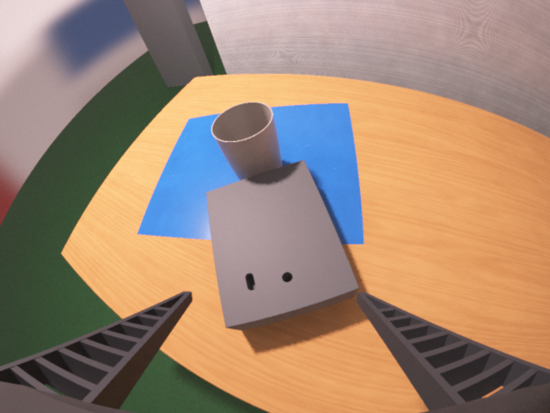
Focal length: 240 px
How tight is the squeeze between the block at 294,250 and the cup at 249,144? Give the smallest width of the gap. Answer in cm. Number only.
0.7
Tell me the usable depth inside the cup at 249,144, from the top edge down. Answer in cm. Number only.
10.8
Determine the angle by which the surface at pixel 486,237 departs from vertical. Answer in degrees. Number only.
90
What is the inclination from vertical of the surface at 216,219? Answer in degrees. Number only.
90
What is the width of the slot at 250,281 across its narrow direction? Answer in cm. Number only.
0.9
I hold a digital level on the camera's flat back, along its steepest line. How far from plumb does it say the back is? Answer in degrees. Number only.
56
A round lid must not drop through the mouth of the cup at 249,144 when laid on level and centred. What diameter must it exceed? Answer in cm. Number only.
8.3
